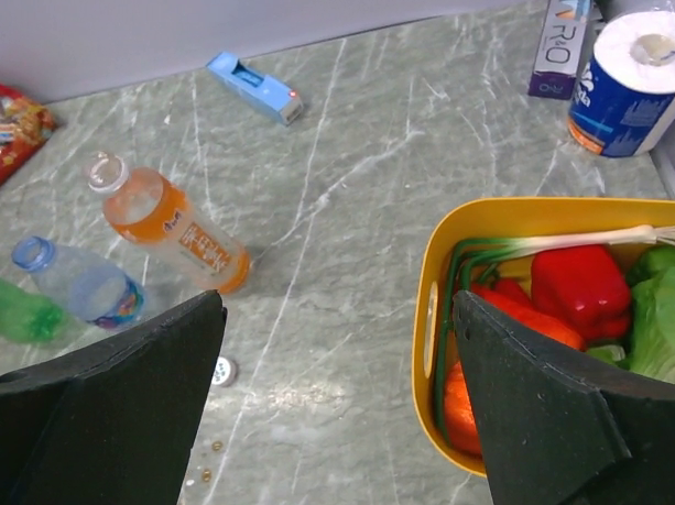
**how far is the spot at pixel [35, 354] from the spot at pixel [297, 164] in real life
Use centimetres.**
39 centimetres

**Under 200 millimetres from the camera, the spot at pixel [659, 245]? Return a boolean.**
false

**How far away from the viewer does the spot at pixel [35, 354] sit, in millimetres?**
531 millimetres

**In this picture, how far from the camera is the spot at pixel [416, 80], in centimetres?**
57 centimetres

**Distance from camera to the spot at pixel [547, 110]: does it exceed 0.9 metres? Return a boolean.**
false

